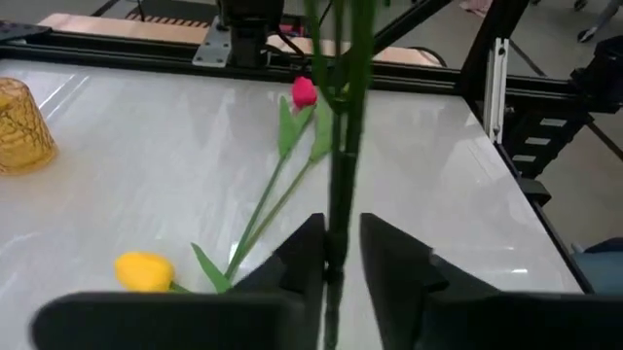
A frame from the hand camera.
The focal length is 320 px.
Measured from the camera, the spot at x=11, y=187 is 12.4 in away.
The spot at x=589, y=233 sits 57.4 in from the camera.
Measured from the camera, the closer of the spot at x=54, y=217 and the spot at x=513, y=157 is the spot at x=54, y=217.
